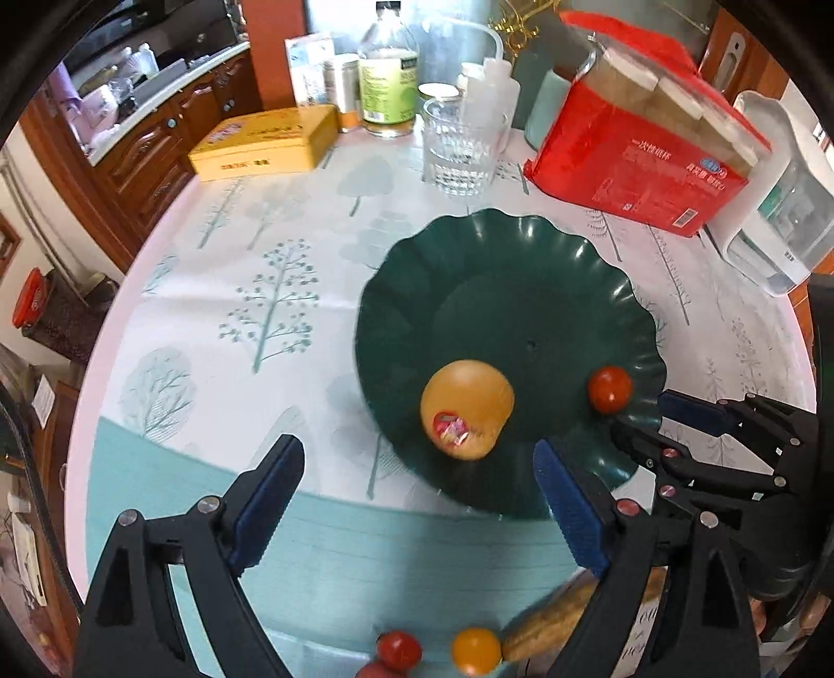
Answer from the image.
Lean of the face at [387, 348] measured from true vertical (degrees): 62
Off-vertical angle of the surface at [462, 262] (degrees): 69
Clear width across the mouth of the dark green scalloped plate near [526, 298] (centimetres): 22
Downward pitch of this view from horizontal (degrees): 64
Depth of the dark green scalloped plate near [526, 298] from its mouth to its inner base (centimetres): 2
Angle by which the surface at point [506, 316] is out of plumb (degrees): 89
